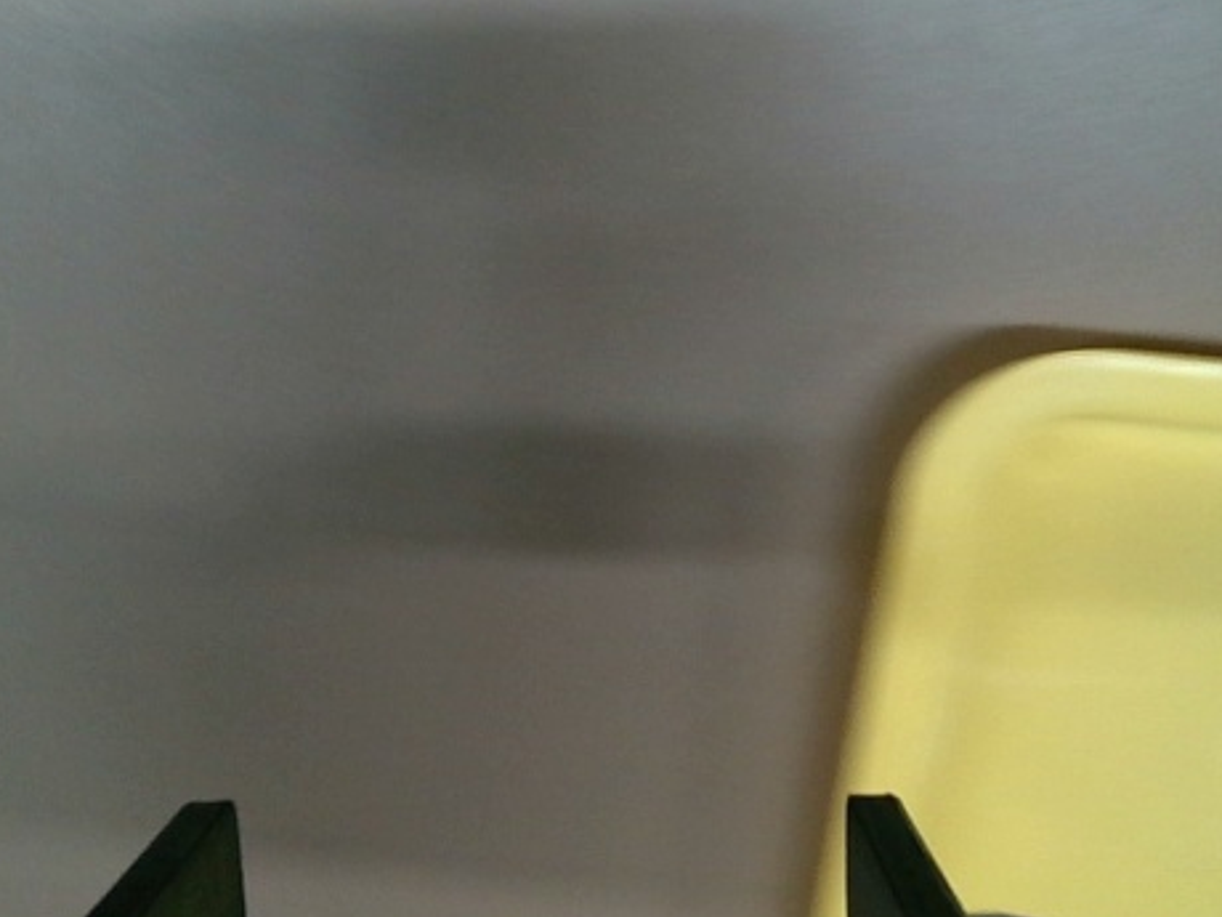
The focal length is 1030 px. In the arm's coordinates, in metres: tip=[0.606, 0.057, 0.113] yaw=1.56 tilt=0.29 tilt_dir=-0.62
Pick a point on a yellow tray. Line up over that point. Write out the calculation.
Yellow tray: at (1156, 689)
Where the gripper would land: (639, 517)
Offset right in the image ≈ 0.135 m
Offset up in the image ≈ -0.042 m
Image right, in the arm's axes = (cos(yaw), sin(yaw)) = (cos(1.56), sin(1.56)) = (0.011, 1.000)
Image up, in the arm's axes = (-sin(yaw), cos(yaw)) = (-1.000, 0.011)
Move = offset right × image right + offset up × image up = 0.135 × (0.011, 1.000) + (-0.042) × (-1.000, 0.011) = (0.043, 0.135) m
New position = tip + move = (0.606, 0.057) + (0.043, 0.135) = (0.649, 0.192) m
Distance to move = √(0.043² + 0.135²) = 0.142 m
Lined up before the move (within 0.02 m)? 0.142 ≥ 0.02, so no
